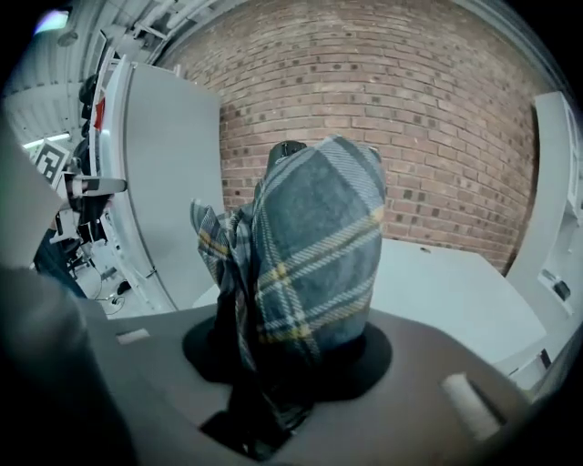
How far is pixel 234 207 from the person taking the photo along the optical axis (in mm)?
842

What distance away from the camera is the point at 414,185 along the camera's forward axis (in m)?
0.479

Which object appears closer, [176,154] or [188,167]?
[176,154]

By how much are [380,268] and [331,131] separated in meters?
0.588

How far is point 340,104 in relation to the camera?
462mm

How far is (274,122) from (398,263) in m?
0.819

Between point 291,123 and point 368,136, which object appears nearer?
point 368,136

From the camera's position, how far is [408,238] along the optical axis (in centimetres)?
56.5

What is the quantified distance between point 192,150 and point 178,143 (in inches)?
3.05

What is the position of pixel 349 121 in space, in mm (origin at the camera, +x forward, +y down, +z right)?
(482, -459, 257)

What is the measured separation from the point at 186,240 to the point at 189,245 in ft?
0.098

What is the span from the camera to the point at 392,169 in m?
0.496

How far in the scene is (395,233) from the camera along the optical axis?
583 millimetres

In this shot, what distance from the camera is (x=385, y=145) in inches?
18.45

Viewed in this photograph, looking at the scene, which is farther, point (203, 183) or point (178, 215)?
point (203, 183)

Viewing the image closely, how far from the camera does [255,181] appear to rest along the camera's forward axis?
732 mm

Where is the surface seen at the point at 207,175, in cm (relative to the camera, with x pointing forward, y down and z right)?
(62.5, -27.1, -42.3)

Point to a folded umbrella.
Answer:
[310, 256]
